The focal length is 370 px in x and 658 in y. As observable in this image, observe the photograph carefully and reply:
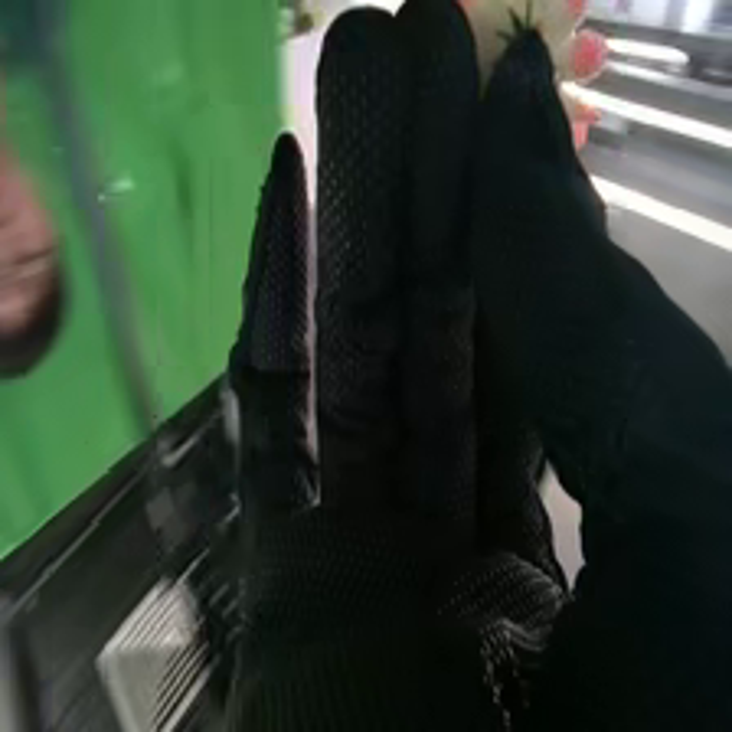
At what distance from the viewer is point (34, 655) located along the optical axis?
187.3cm

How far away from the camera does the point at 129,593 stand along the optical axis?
2.048 meters

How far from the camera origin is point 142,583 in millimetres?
2077

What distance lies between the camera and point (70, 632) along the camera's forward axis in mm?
1939

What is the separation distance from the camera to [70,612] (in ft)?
6.470

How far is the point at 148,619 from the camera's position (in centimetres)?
180.6

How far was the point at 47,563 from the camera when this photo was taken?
6.659ft

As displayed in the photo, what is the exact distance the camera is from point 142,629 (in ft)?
5.892

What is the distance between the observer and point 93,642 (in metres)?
1.937

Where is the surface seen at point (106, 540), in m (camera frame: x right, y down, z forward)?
(-1.534, 0.582, 2.130)
